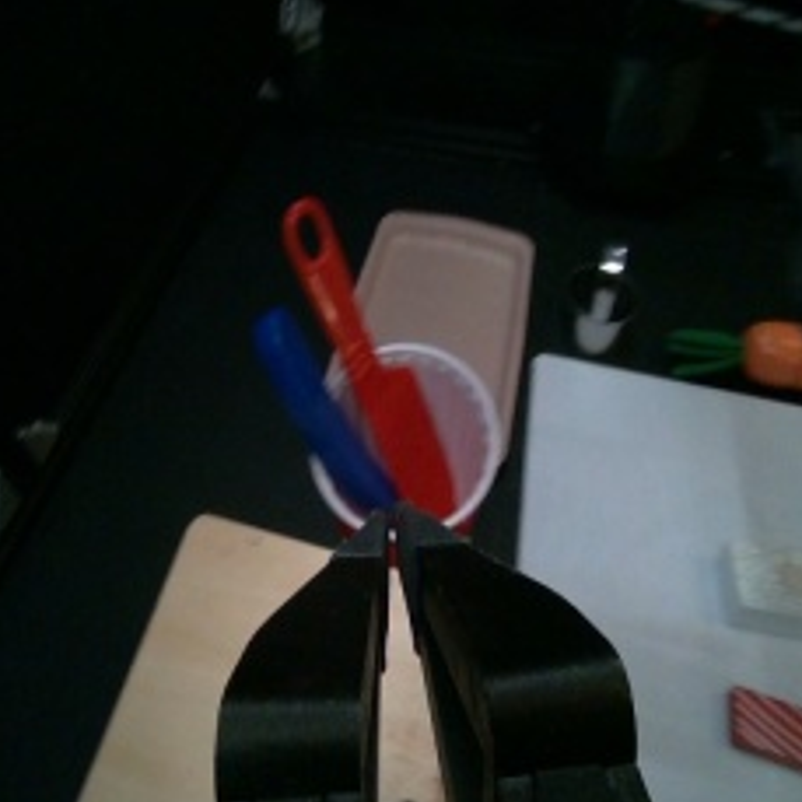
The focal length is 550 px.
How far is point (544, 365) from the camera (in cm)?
47.5
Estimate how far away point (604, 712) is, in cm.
7.1
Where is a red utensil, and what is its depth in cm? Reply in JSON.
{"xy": [393, 401], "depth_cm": 34.1}
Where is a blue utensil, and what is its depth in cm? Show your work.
Position in the image: (285, 348)
Edges: (299, 426), (338, 403)
Size in the image = √((338 - 299)² + (426 - 403)²) = 45 px
Actual size ≈ 2.4 cm
Depth = focal length × actual size / size in the image = 550 × 2.4 / 45 = 29.3 cm
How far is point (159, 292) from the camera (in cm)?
52.7
